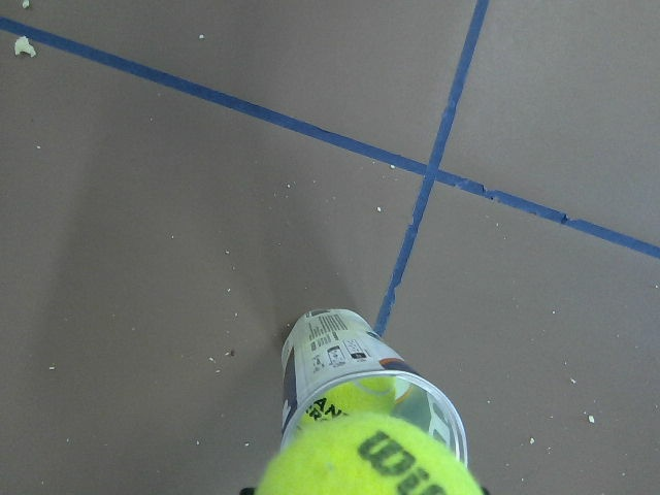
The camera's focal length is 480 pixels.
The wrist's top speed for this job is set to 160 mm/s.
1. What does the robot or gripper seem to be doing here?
Handling tennis balls at a can
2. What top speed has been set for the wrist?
160 mm/s
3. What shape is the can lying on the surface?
Cylindrical
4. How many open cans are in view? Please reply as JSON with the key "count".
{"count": 1}
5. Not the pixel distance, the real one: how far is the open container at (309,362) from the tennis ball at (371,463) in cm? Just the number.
12.2
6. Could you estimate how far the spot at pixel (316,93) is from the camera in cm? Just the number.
39.5
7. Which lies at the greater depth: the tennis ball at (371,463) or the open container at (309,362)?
open container
